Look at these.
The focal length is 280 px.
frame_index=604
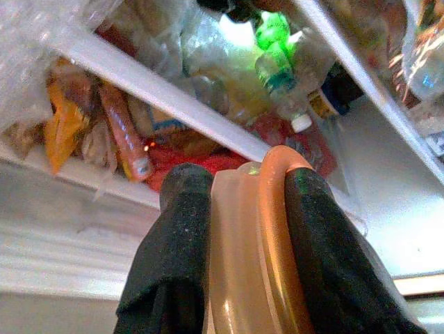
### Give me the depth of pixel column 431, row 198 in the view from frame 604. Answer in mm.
Around 474 millimetres.

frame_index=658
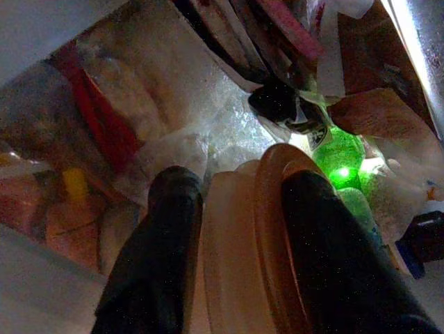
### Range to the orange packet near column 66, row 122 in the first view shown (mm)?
Around 343 millimetres.

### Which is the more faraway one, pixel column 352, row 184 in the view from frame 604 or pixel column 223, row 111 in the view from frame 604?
Pixel column 352, row 184 in the view from frame 604.

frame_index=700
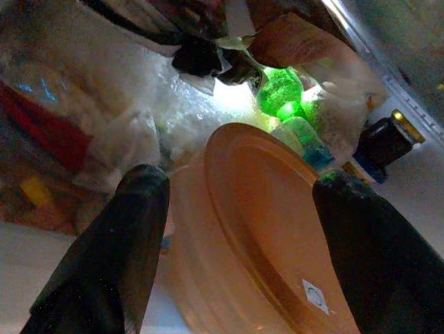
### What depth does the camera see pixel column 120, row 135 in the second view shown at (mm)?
Around 306 millimetres.

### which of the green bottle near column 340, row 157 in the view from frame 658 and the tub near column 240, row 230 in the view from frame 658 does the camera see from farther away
The green bottle.

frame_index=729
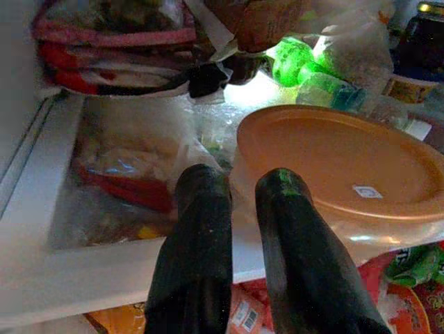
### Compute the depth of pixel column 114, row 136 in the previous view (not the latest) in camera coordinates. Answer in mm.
Around 327 millimetres.

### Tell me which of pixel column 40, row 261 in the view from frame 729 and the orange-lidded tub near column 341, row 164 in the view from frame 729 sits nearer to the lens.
Pixel column 40, row 261 in the view from frame 729.

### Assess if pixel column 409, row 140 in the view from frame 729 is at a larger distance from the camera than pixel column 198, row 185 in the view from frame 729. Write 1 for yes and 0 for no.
1

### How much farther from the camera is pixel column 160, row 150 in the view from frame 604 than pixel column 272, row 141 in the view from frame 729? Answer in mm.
243 millimetres.

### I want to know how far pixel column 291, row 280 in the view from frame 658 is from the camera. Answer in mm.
Around 76 millimetres.

